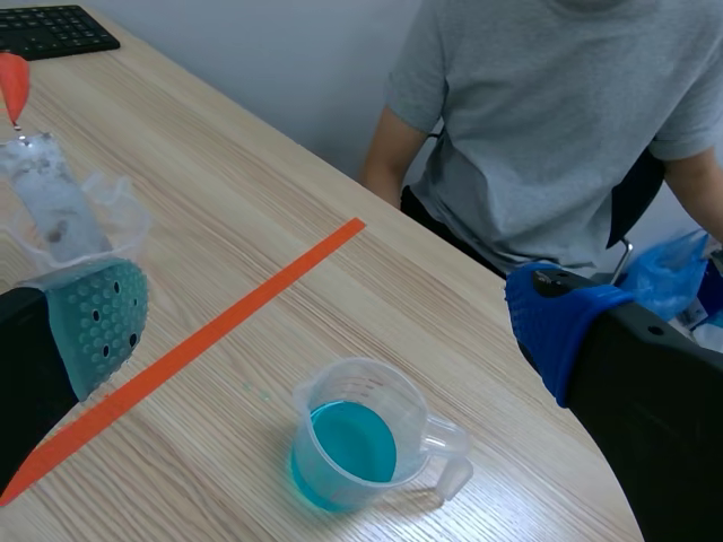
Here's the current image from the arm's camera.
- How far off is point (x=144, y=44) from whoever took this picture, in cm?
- Around 72.5 centimetres
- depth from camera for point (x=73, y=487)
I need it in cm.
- Around 29.8 centimetres
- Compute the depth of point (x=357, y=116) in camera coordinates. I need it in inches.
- Around 40.7 inches
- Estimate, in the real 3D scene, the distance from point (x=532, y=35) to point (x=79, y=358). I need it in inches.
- Around 27.9 inches
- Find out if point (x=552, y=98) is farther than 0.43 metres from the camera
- Yes
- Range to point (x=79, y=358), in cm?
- Around 8.8 centimetres
